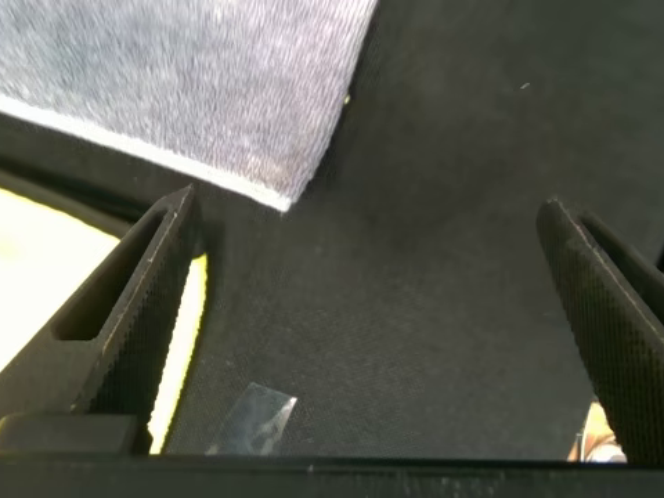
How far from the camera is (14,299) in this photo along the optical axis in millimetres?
190

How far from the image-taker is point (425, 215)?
0.18 meters

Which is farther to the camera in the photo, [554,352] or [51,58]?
[554,352]

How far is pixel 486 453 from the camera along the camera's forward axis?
0.20 m

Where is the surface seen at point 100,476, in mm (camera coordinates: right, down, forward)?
(-26, 26, 50)

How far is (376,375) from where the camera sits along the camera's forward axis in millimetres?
198

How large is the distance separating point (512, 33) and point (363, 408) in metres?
0.17

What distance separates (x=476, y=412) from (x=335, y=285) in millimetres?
87

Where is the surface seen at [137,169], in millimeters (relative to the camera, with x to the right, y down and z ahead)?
(-80, -33, 183)

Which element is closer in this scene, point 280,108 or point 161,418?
point 280,108

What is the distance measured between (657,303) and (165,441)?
0.662 feet

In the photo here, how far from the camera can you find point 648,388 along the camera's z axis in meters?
0.08

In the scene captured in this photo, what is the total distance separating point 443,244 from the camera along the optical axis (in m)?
0.19

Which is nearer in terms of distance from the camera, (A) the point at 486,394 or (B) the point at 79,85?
(B) the point at 79,85

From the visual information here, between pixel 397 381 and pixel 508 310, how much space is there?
0.06 meters

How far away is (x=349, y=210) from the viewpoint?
185 millimetres

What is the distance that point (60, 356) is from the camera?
0.241 feet

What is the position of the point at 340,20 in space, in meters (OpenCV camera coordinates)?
(0.003, -0.086, 0.167)

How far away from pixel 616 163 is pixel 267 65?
144 mm

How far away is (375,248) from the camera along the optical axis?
188 mm

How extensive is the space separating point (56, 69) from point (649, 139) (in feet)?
0.77
